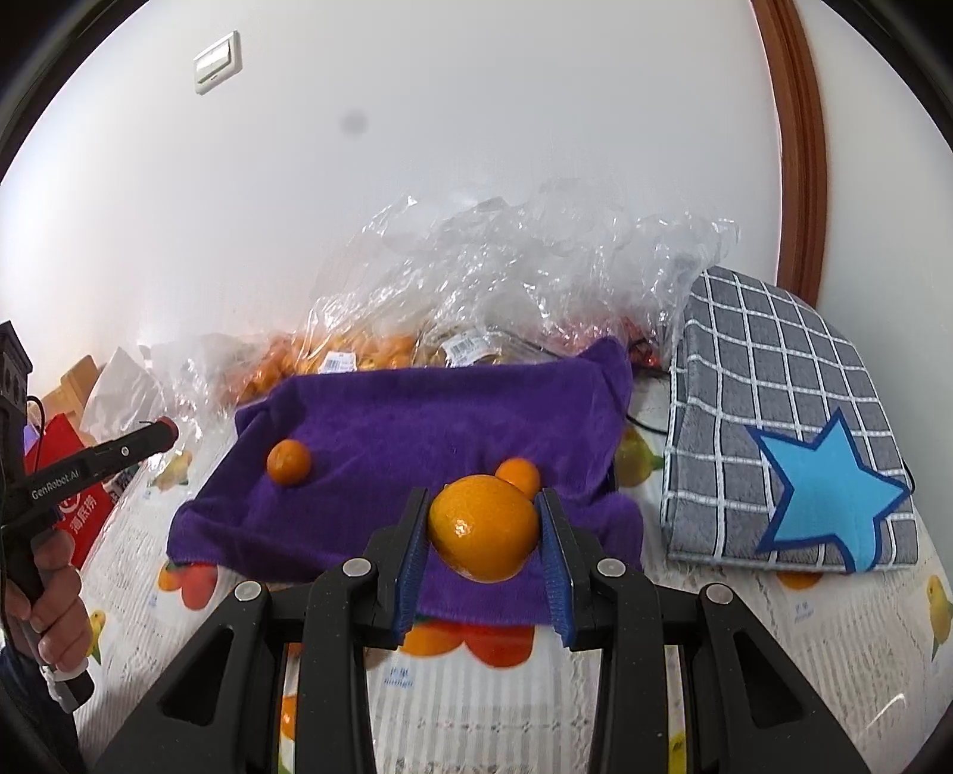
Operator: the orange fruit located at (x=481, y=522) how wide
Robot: approx. 0.033 meters
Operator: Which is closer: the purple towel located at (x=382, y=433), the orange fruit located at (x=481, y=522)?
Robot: the orange fruit
